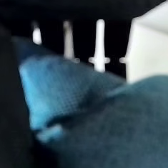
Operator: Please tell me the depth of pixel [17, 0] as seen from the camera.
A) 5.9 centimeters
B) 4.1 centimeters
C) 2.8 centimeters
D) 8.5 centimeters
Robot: A
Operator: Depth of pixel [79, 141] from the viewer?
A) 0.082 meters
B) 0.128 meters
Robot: A
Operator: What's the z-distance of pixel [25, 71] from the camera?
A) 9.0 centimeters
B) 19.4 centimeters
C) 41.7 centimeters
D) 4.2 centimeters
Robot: A
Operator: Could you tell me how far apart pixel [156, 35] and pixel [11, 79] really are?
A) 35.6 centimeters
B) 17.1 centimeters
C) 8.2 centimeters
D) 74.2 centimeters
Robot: A
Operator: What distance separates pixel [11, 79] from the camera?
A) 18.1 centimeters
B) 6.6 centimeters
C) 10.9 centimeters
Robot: B
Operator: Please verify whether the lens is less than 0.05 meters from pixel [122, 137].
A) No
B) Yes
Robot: A
